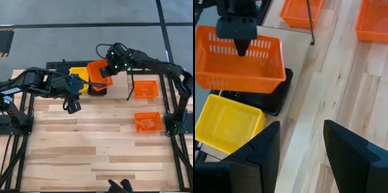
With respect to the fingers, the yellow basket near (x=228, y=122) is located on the left.
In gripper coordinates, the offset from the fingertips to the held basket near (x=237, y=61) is 4.4 in to the left, 0.2 in up and 10.6 in forward.
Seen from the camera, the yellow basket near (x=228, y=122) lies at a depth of 17.9 in.
